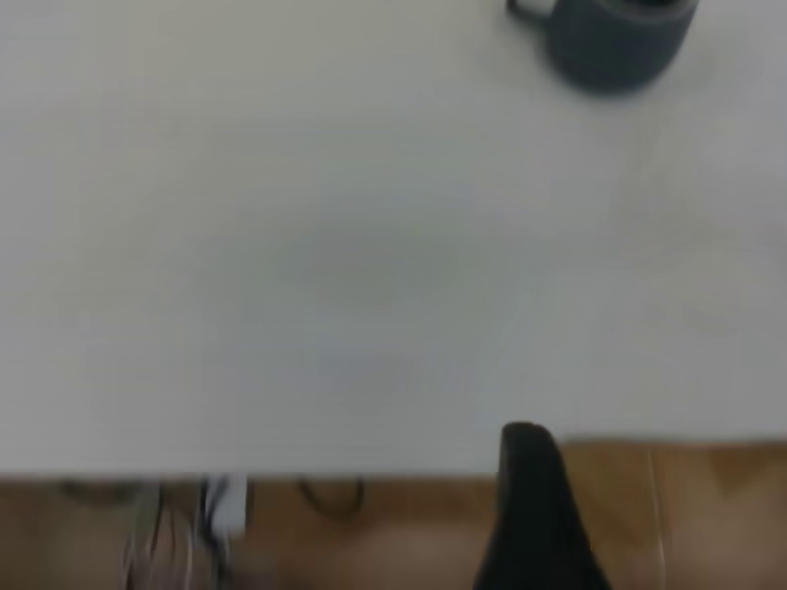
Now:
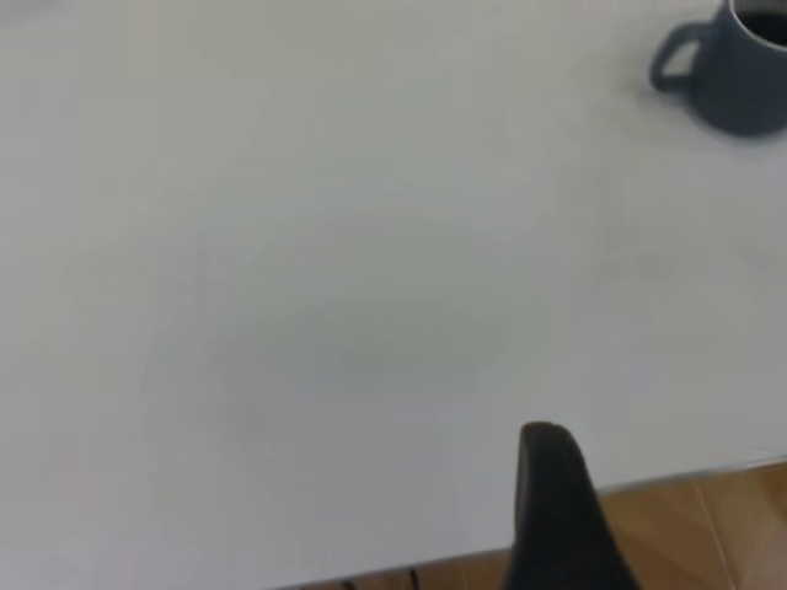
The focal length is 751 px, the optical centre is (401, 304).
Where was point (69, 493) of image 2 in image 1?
[48, 357]
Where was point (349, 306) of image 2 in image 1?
[361, 222]
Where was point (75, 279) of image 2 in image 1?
[83, 140]
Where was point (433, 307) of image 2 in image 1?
[445, 239]
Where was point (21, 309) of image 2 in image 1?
[23, 161]
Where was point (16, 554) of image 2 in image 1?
out of view
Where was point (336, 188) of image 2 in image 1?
[367, 97]
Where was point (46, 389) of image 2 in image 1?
[38, 248]
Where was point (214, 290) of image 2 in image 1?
[225, 180]
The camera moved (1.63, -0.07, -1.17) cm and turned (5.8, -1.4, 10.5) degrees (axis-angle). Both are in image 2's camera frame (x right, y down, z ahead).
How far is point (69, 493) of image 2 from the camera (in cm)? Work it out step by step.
Match in image 1: (48, 357)
Lens distortion: small
With the camera's turn undone = (48, 357) rotated by (-5.8, 1.4, -10.5) degrees = (87, 495)
Parallax in x = 87 - 69 = 18 px
Pixels from centre = 87 - 401 = -314 px
Depth = (focal length × move right - pixels from centre × move ahead) / parallax = (751 × 1.63 - (-314) × (-1.17)) / 18 = (1224.13 - 367.38) / 18 = 856.75 / 18 = 47.6 cm
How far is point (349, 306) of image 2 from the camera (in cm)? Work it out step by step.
Match in image 1: (361, 222)
Lens distortion: small
With the camera's turn undone = (361, 222) rotated by (-5.8, 1.4, -10.5) degrees = (372, 305)
Parallax in x = 372 - 349 = 23 px
Pixels from centre = 372 - 401 = -29 px
Depth = (focal length × move right - pixels from centre × move ahead) / parallax = (751 × 1.63 - (-29) × (-1.17)) / 23 = (1224.13 - 33.93) / 23 = 1190.2 / 23 = 51.7 cm
